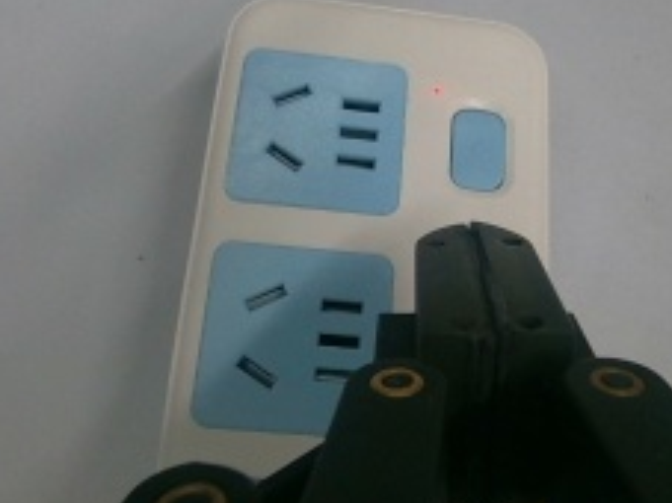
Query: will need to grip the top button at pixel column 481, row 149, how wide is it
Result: roughly 1.2 cm
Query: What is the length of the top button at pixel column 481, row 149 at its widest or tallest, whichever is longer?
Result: roughly 1.8 cm
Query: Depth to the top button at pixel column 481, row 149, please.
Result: roughly 13.8 cm
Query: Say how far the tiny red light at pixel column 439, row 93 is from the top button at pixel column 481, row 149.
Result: roughly 1.5 cm
